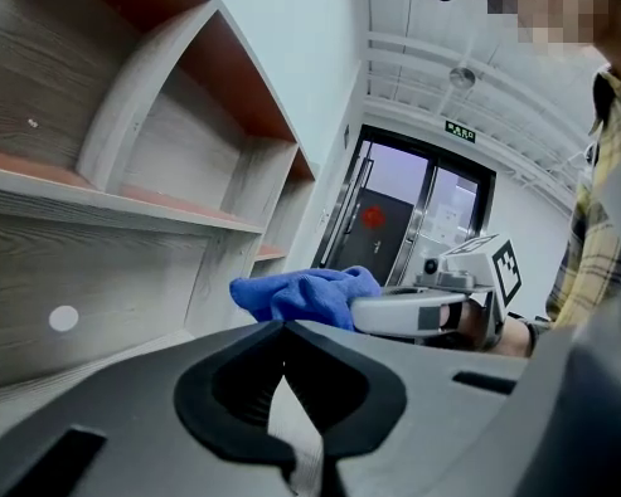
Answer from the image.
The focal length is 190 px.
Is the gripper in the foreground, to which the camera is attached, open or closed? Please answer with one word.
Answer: Closed
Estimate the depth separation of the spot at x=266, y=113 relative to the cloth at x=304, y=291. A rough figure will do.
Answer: About 0.14 m.
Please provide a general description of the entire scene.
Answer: The photo shows an indoor room with a wooden shelving unit on the left and a dark-framed doorway in the background beneath a white ceiling. A person in a yellow plaid shirt stands at the right, and a white handheld device bearing a black-and-white marker holds a blue cloth near the shelves. The black jaws of the camera's own gripper appear in the foreground.
